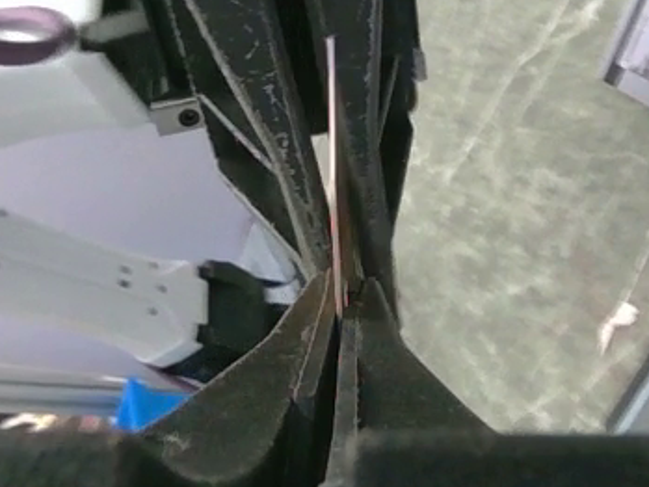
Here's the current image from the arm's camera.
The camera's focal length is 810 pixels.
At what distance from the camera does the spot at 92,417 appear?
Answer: 95.8 centimetres.
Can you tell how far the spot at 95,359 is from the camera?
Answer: 97.1 centimetres.
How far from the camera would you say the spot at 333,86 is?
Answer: 16.9 centimetres.
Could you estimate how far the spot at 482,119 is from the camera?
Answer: 54.1 centimetres.
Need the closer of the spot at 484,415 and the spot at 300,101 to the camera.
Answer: The spot at 300,101.
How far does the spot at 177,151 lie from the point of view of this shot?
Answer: 87.0 centimetres.
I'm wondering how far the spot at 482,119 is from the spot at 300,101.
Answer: 37.4 centimetres.
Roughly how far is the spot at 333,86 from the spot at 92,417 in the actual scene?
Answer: 86.5 centimetres.
